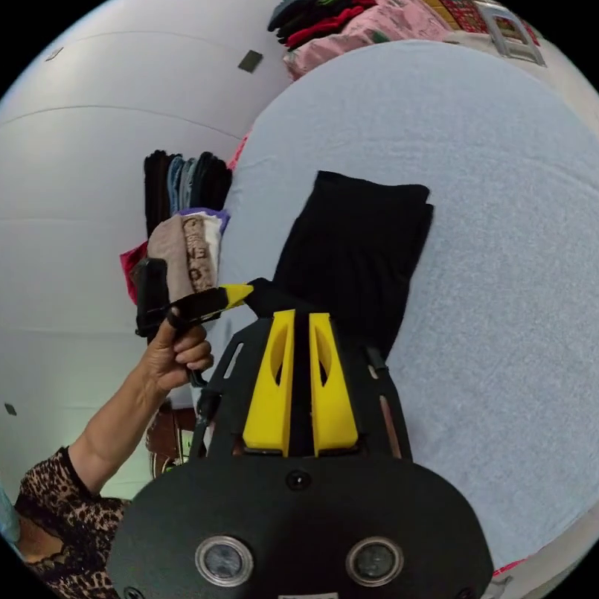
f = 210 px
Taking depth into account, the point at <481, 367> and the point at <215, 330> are 71.9 cm apart.
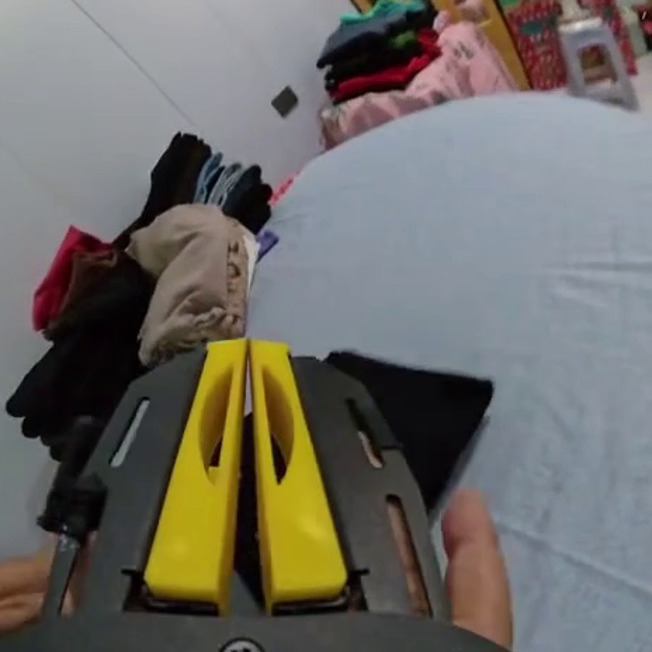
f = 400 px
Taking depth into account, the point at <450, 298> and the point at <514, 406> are 20.7 cm apart.
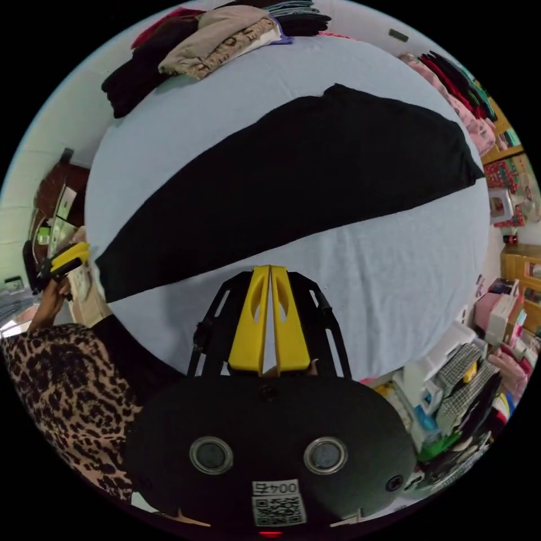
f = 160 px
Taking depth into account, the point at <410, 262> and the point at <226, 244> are 30.2 cm apart.
